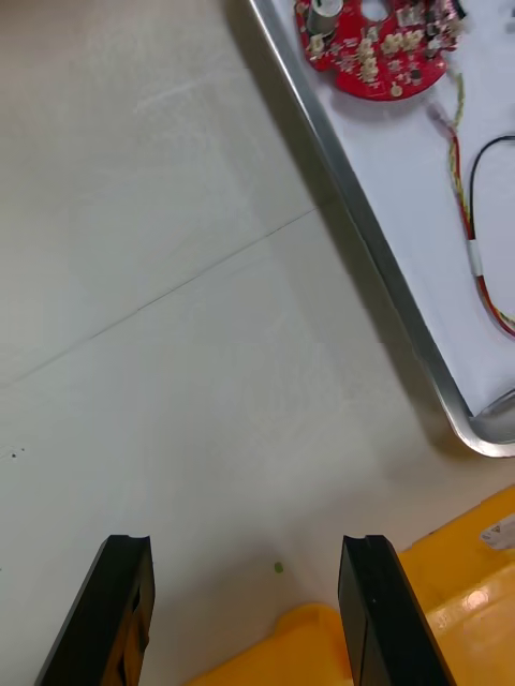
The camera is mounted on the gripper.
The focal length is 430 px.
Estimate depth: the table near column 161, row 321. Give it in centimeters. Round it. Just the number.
25
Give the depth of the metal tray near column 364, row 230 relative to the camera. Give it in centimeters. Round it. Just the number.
25
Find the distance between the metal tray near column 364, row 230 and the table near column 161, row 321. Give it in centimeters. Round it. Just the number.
13
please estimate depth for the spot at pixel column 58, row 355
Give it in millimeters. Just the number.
244
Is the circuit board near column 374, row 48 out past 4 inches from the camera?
Yes
